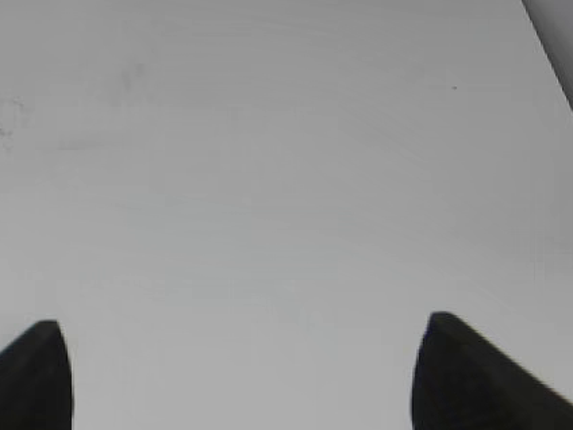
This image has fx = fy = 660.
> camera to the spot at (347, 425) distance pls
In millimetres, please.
About 329 millimetres.
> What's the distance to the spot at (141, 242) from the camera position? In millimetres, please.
About 382 millimetres.
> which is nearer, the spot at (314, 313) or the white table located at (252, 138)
The spot at (314, 313).
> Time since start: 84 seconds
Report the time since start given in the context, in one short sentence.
The time since start is 84 seconds.
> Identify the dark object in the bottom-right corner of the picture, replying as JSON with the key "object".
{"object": "gripper finger"}
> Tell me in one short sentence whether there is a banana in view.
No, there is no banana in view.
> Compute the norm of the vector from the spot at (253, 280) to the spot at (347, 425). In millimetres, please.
About 95 millimetres.
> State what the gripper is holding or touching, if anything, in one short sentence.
The gripper isn't holding anything.
